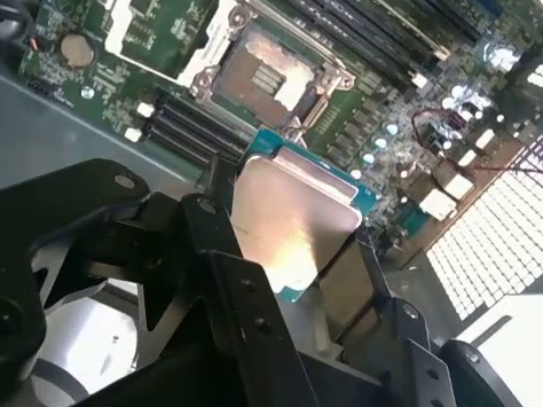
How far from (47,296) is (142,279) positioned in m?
0.021

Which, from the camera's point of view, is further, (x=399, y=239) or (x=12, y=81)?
(x=399, y=239)

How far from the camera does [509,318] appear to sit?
0.240 meters

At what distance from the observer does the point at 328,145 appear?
1.097 ft

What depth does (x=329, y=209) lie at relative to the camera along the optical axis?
14.1cm

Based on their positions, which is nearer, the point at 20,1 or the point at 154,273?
the point at 154,273

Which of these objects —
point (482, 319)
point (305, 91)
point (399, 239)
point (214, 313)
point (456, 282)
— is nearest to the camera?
point (214, 313)

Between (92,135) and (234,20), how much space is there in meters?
0.125

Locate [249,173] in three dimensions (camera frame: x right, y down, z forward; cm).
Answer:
(-0.7, -0.9, 13.6)

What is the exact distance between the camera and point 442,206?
0.327 m

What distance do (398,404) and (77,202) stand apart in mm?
73

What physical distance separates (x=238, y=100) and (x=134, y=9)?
8.6 centimetres

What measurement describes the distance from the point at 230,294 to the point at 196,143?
26.2 centimetres

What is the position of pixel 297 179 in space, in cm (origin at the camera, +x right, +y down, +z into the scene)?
(0.8, -0.7, 13.6)

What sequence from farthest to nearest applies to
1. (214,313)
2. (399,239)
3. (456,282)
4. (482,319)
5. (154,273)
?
1. (399,239)
2. (456,282)
3. (482,319)
4. (154,273)
5. (214,313)

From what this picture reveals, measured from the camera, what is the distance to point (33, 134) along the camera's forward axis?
0.290 m

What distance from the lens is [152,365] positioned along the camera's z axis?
0.072m

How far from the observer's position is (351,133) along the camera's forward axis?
0.326m

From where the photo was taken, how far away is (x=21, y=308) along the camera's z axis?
0.063 m

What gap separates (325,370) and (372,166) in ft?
0.899

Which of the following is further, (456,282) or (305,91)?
(305,91)

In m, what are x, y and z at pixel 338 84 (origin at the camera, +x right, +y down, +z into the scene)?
(0.046, -0.081, 0.314)

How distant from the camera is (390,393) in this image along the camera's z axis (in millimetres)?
86
